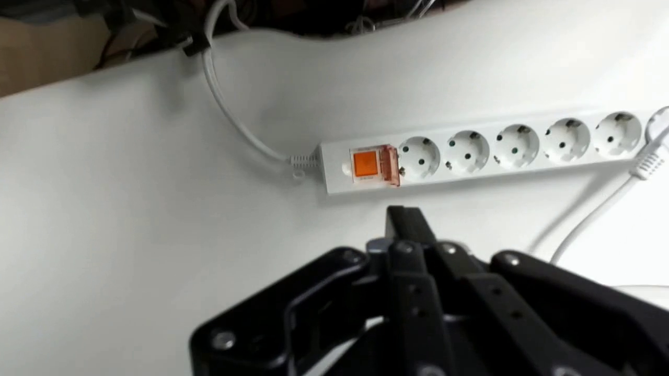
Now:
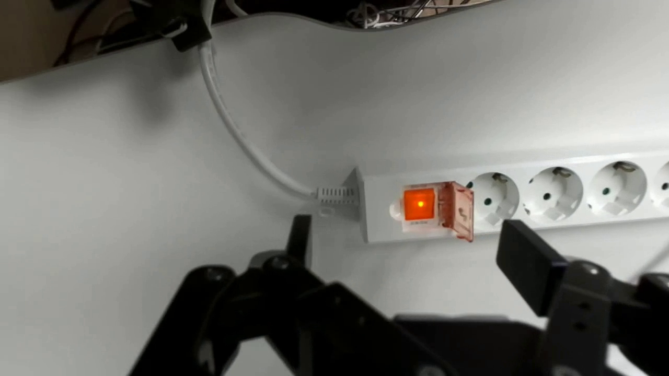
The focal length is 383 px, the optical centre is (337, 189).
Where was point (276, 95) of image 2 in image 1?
[259, 86]
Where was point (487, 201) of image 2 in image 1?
[421, 161]
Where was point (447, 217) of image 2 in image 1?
[387, 173]
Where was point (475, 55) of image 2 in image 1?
[407, 50]
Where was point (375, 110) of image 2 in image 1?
[333, 95]
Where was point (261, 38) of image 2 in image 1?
[245, 44]
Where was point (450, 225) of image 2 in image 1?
[389, 179]
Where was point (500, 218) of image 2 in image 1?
[428, 173]
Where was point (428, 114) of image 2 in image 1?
[374, 96]
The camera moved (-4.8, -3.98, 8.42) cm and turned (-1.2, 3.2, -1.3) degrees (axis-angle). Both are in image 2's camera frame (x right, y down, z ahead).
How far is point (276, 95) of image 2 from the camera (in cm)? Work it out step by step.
Match in image 1: (259, 86)
Lens distortion: small
Corrected for the turn = (259, 86) rotated by (1.2, -3.2, 1.3) degrees = (238, 74)
Parallax in x = 238 - 276 = -38 px
Pixels from centre = 238 - 337 = -99 px
Depth = (focal length * move right - pixels from centre * move ahead) / parallax = (383 * (-4.8) - (-99) * 8.42) / (-38) = (-1838.4 - (-833.58)) / (-38) = -1004.82 / (-38) = 26.4 cm
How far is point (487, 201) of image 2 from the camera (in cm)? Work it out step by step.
Match in image 1: (421, 161)
Lens distortion: small
Corrected for the turn = (421, 161) rotated by (1.2, -3.2, 1.3) degrees = (400, 155)
Parallax in x = 400 - 487 = -87 px
Pixels from centre = 400 - 337 = 63 px
Depth = (focal length * move right - pixels from centre * move ahead) / parallax = (383 * (-4.8) - 63 * 8.42) / (-87) = (-1838.4 - 530.46) / (-87) = -2368.86 / (-87) = 27.2 cm
